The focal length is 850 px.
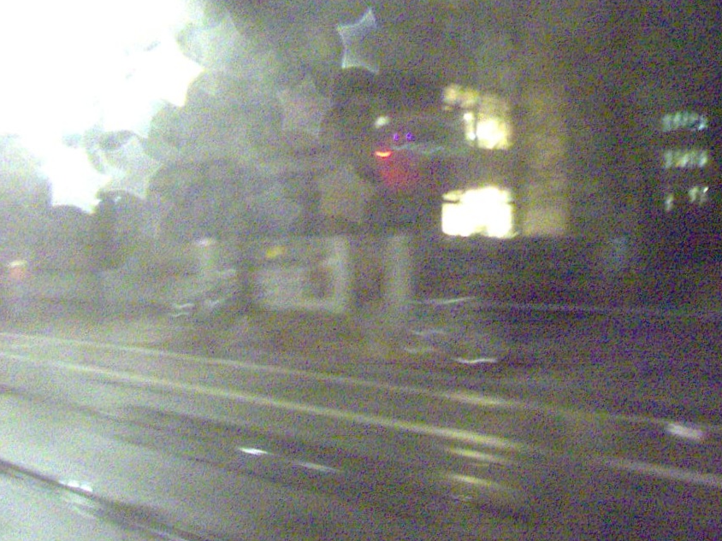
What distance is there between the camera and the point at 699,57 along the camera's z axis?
15815mm

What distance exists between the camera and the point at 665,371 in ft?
32.9

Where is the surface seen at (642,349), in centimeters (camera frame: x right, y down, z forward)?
(408, 111, 1218)

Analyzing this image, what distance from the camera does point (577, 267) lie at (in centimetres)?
3339

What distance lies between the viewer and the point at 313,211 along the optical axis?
34211 mm

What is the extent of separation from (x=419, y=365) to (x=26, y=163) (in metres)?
46.9

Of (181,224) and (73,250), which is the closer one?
(181,224)

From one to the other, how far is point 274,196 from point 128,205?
11.5 m

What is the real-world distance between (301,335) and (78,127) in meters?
37.8

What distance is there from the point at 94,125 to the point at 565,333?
3769 cm

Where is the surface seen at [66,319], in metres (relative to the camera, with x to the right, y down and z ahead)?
(-7.32, 1.15, 22.00)

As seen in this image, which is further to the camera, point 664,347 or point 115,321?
point 115,321

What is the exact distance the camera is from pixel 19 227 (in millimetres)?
52638

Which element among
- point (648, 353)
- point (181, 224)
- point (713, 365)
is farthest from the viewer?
point (181, 224)

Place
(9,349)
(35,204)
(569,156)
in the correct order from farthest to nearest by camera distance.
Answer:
1. (35,204)
2. (569,156)
3. (9,349)

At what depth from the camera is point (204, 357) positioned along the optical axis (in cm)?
1360

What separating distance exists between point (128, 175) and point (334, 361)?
1322 inches

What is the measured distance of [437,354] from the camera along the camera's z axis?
11584 millimetres

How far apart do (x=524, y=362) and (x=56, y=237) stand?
42.9 metres

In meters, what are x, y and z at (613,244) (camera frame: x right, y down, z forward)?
(12.71, -1.25, 42.02)

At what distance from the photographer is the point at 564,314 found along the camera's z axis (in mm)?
17398

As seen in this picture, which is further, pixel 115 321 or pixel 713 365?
pixel 115 321

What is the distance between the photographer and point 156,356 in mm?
13412
